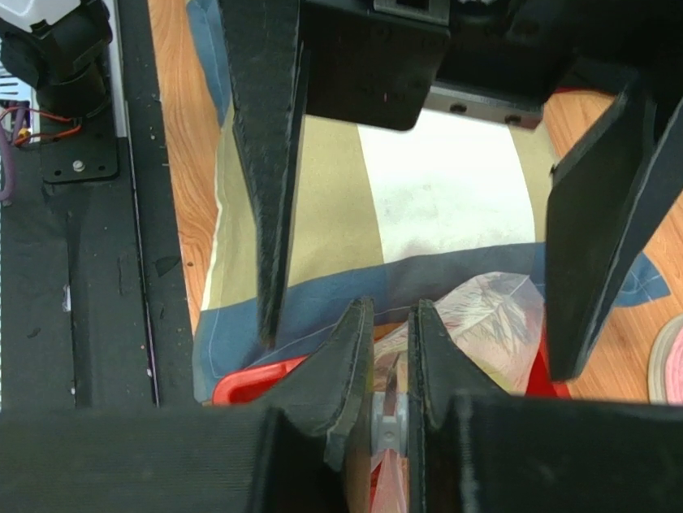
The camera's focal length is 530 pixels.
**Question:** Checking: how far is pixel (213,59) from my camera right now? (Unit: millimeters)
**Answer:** ~542 mm.

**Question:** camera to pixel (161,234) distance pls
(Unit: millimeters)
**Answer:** ~548 mm.

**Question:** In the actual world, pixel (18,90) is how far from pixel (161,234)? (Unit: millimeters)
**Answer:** ~219 mm.

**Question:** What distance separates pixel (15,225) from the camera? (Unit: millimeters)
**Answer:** ~521 mm.

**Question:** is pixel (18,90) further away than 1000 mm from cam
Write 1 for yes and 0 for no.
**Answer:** 0

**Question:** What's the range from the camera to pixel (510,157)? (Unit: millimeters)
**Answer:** ~452 mm.

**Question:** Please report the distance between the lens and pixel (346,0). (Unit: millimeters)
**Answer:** ~134 mm.

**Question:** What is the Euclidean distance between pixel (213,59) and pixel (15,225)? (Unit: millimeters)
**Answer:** ~248 mm.

